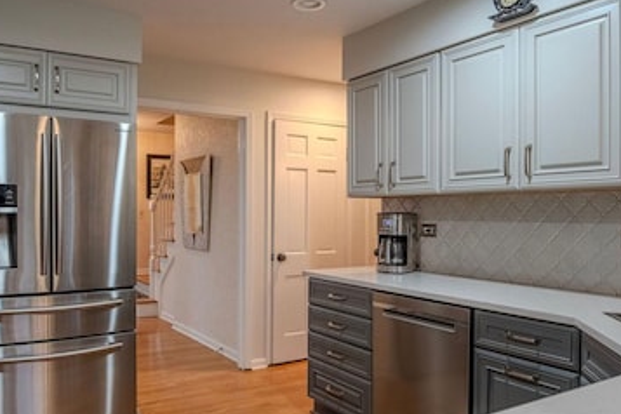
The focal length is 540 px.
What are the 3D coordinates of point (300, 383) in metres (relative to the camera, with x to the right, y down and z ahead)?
(-0.09, 1.32, 4.06)

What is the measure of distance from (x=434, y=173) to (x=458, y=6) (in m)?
0.88

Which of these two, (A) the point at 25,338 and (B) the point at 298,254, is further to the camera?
(B) the point at 298,254

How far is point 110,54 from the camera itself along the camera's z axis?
3.04 metres

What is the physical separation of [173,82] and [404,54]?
1.75m

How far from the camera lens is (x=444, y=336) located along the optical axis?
2.52 m

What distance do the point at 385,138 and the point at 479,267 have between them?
0.92m

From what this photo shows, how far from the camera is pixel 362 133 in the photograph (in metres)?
3.54

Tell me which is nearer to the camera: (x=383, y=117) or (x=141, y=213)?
(x=383, y=117)

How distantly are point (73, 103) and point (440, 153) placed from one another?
205cm

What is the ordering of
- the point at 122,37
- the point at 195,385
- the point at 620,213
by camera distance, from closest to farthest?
the point at 620,213, the point at 122,37, the point at 195,385

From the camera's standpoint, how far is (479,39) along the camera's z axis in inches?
113

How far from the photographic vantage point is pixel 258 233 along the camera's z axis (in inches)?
172

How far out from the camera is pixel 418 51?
3.16 meters

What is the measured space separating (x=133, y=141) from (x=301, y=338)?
243 cm

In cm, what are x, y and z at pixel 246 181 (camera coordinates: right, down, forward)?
(-53, -20, 432)

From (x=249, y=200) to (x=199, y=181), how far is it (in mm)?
1071

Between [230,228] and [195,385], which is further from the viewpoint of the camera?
[230,228]

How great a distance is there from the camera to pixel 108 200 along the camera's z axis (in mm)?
2821

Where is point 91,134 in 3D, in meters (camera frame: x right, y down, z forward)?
(-1.16, -0.38, 2.77)

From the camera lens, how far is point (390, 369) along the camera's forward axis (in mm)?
2814

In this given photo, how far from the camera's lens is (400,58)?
3262 mm

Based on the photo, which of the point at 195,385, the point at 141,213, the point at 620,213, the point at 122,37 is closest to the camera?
the point at 620,213
